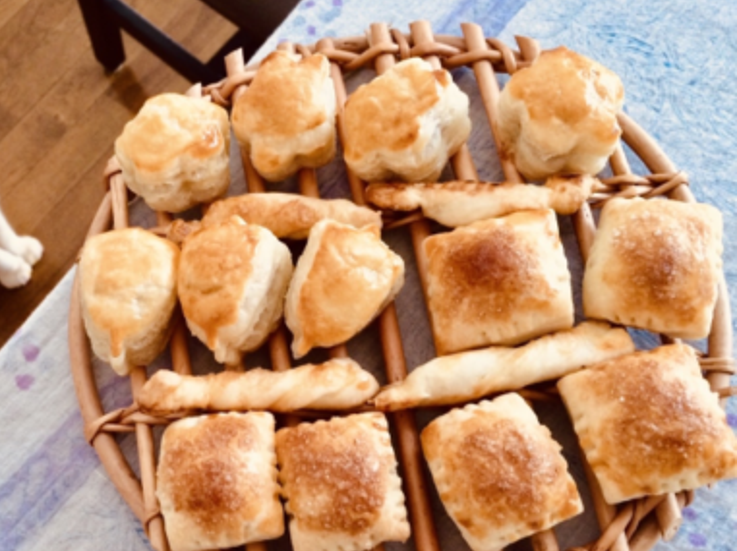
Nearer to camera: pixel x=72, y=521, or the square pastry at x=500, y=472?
the square pastry at x=500, y=472
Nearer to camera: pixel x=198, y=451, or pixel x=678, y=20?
pixel x=198, y=451
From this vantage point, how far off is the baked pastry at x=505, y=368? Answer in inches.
18.4 in
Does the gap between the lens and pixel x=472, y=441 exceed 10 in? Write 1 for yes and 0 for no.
1
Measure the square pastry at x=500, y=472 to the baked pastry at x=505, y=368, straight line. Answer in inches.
2.1 in
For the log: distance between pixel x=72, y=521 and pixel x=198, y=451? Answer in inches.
4.0 in
